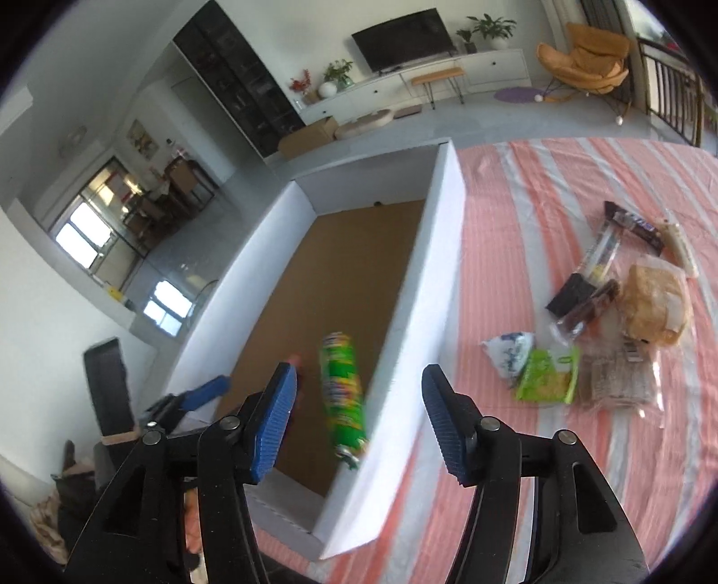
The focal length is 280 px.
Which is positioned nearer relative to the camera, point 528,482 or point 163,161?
point 528,482

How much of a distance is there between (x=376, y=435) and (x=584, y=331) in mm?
226

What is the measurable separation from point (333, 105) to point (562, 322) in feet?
9.683

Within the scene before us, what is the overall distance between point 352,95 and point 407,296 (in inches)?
111.64

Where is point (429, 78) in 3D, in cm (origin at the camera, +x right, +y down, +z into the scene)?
(62.6, -183.6, 173.3)

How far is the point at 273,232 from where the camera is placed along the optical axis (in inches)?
17.96

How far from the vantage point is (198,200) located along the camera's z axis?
3470mm

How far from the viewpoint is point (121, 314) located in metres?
2.208

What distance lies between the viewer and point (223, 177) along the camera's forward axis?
370.1cm

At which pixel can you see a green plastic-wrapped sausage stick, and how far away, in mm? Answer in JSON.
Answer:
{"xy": [343, 395], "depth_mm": 168}

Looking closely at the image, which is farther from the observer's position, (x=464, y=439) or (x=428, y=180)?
(x=428, y=180)

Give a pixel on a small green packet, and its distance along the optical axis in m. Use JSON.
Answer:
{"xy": [545, 378], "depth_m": 0.189}

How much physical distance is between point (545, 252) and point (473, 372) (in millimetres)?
174

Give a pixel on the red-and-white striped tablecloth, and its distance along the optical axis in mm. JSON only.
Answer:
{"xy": [516, 189], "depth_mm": 351}

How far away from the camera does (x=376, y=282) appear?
366 mm

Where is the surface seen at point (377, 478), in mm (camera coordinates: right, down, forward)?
(16, 130, 168)

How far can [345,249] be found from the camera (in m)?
0.439

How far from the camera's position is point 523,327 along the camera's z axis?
0.244 m

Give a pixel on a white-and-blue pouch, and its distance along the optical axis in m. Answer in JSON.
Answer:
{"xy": [512, 353], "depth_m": 0.206}

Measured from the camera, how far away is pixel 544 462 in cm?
5.8

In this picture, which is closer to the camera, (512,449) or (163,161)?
(512,449)

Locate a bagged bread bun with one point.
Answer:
(658, 306)
